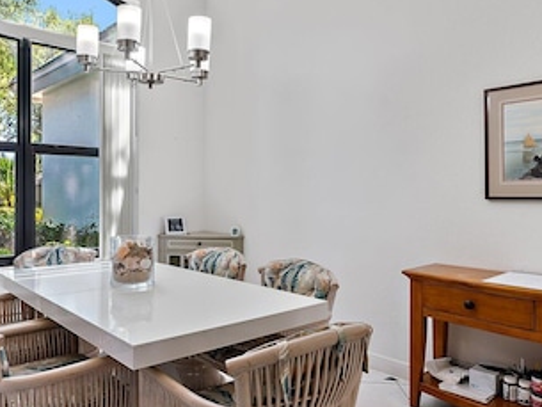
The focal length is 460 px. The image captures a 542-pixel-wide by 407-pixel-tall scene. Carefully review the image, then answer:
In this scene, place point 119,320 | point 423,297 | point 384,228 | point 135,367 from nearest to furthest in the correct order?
point 135,367, point 119,320, point 423,297, point 384,228

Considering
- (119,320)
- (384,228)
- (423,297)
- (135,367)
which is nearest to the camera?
(135,367)

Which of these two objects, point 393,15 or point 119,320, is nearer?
point 119,320

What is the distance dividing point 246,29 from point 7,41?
197cm

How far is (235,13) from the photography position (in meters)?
4.16

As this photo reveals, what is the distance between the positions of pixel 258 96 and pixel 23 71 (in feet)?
6.26

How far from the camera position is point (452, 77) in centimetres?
291

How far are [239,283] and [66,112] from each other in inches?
97.7

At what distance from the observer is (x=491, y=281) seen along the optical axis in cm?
241

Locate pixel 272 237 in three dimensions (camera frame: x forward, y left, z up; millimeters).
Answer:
(3881, 16, -279)

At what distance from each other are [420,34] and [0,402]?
296 centimetres

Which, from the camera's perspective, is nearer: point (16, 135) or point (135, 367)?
point (135, 367)

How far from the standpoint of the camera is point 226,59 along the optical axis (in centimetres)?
423

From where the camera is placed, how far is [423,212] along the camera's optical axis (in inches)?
120

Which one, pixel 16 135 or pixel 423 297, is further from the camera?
pixel 16 135

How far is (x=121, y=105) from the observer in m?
3.86

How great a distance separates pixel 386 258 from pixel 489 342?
0.75 meters

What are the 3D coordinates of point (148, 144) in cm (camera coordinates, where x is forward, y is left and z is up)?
(409, 114, 54)

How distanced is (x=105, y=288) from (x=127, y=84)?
2422mm

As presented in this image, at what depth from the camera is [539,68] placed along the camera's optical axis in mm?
2622

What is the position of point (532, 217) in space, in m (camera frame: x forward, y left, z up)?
(2.65, -1.36, -0.07)

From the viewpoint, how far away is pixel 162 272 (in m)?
2.49

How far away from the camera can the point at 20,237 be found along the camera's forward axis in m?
3.41
